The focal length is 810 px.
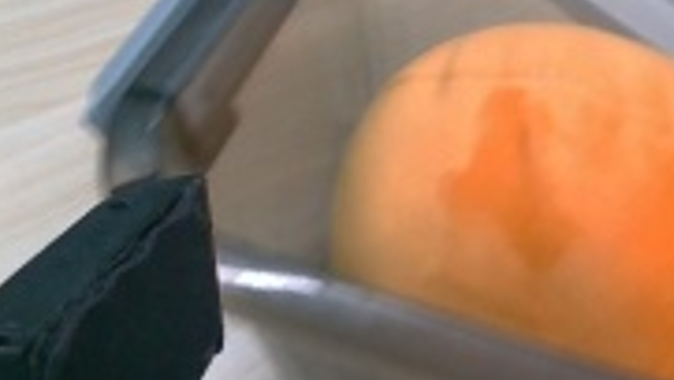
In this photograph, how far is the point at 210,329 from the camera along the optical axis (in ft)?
0.306

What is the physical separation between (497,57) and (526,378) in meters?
0.099

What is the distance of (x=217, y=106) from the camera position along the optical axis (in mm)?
186

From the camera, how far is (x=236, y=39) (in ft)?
0.629

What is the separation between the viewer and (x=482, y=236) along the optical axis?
0.609 ft

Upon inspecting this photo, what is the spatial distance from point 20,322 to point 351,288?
0.263ft

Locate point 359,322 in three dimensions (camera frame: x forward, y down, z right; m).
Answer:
(0.140, 0.023, 0.004)

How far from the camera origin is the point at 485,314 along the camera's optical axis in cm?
18.3

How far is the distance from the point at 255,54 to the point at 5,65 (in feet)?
0.640

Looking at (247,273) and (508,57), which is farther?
(508,57)

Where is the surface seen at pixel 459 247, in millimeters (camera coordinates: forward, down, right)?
(188, 14, 29)

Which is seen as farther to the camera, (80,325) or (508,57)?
(508,57)

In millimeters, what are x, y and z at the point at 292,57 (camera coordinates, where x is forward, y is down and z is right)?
(220, -35, -11)

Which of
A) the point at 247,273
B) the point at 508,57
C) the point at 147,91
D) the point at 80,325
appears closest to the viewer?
the point at 80,325

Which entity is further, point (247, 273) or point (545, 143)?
point (545, 143)

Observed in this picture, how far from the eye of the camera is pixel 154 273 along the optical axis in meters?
0.081

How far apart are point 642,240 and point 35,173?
0.235m

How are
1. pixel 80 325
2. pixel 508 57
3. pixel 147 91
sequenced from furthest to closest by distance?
pixel 508 57
pixel 147 91
pixel 80 325

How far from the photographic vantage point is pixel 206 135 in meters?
0.182

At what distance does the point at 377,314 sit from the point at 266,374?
13.9 cm

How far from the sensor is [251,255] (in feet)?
0.484

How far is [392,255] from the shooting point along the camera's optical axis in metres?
0.200

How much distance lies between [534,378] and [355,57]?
0.487 feet
